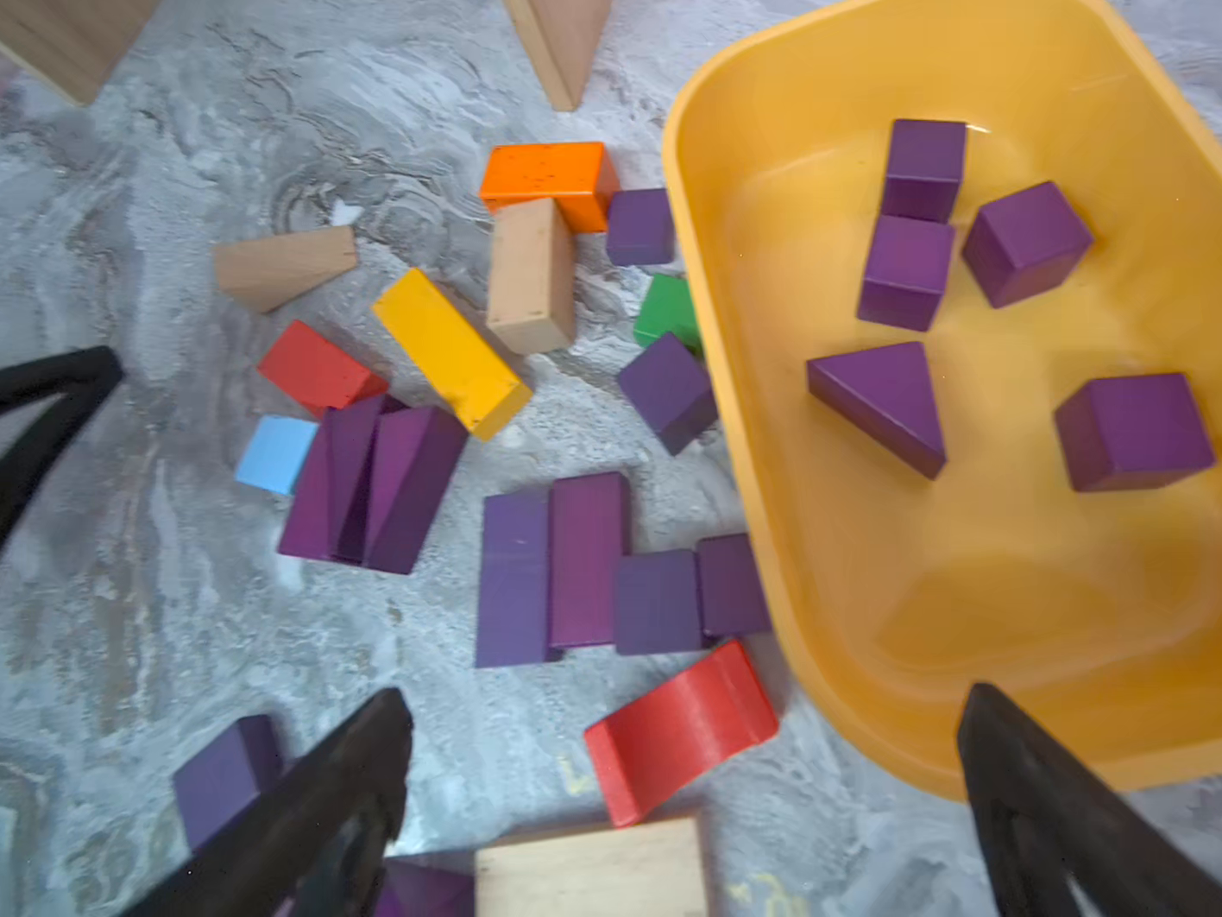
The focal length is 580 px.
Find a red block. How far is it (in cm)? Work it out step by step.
Location: (671, 735)
Edges: (599, 783), (759, 684)
Span in pixels = √((759 - 599)² + (783 - 684)²) = 188 px
Actual span ≈ 5.7 cm
Distance = focal length · actual span / span in pixels = 580 · 5.7 / 188 = 17.6 cm
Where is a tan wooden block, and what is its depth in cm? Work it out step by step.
Location: (528, 310)
Edges: (527, 202), (531, 353)
Span in pixels = √((531 - 527)² + (353 - 202)²) = 151 px
Actual span ≈ 6.5 cm
Distance = focal length · actual span / span in pixels = 580 · 6.5 / 151 = 25.0 cm
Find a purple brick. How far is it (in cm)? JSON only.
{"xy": [1132, 426], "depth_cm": 18.4}
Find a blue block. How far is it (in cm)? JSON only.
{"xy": [280, 444], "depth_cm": 24.9}
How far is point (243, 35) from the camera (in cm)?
41.7
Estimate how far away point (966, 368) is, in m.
0.230
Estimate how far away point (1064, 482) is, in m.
0.208
